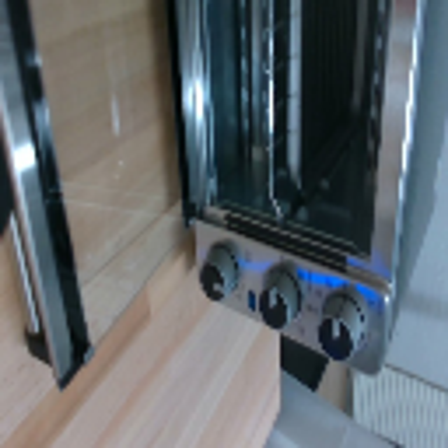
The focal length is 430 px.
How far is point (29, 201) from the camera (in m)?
0.256
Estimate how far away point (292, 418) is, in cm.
90.1
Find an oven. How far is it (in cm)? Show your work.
Location: (295, 117)
Edge pixels: (183, 187), (404, 187)
Span in pixels = 404 - 183 = 221 px
True span ≈ 20.5 cm
Depth = focal length * true span / span in pixels = 430 * 20.5 / 221 = 39.9 cm
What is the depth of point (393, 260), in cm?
35.4
